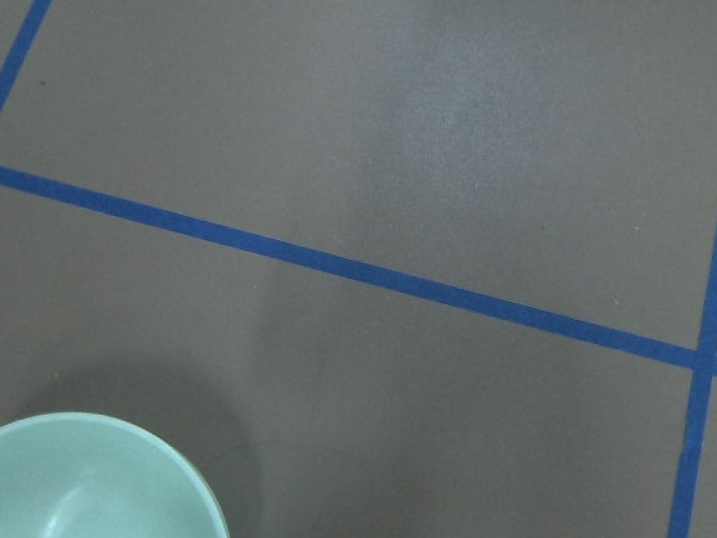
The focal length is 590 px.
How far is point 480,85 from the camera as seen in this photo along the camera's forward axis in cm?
33.1

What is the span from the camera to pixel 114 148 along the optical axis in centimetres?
32.6

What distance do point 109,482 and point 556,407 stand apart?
0.22 metres

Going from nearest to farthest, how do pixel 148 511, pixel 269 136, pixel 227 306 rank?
1. pixel 148 511
2. pixel 227 306
3. pixel 269 136

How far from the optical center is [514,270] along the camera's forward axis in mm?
308

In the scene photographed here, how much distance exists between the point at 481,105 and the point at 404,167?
5.6 centimetres

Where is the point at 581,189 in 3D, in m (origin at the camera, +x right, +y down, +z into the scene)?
(0.120, -0.043, 0.317)

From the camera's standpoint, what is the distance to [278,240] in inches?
12.29

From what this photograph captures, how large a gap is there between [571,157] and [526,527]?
19.3 cm

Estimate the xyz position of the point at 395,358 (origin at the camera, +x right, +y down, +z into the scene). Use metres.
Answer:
(0.019, 0.046, 0.299)

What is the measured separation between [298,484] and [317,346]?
6.8 cm

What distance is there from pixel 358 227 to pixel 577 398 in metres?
0.14

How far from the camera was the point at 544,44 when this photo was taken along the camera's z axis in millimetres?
336

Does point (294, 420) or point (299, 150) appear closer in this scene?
point (294, 420)

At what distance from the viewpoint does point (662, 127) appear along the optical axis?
0.32 metres

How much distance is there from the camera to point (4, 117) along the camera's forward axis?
331 millimetres

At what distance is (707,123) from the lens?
324 millimetres

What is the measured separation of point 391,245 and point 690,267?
0.16 metres

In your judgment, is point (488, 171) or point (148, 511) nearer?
point (148, 511)

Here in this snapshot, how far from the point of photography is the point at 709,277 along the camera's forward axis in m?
0.30

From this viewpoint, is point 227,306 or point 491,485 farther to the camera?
point 227,306

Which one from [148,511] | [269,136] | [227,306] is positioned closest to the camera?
[148,511]

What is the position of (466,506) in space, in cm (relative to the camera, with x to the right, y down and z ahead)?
(5.2, 11.5, 28.3)
